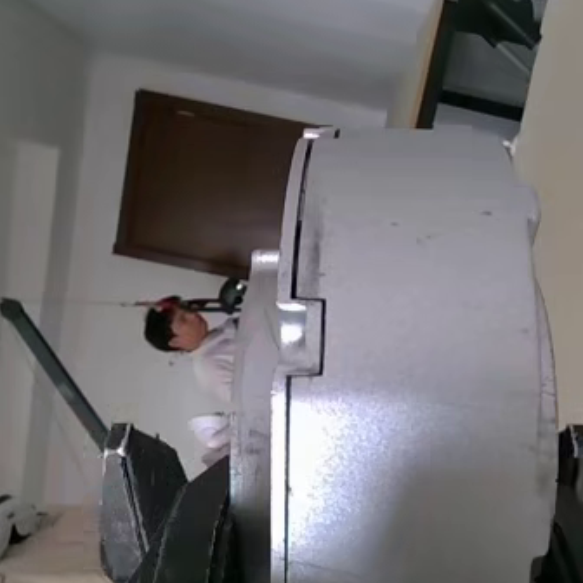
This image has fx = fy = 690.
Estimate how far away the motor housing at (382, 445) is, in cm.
7.0
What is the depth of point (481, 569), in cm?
6.9
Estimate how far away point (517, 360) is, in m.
0.071
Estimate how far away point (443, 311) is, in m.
0.072
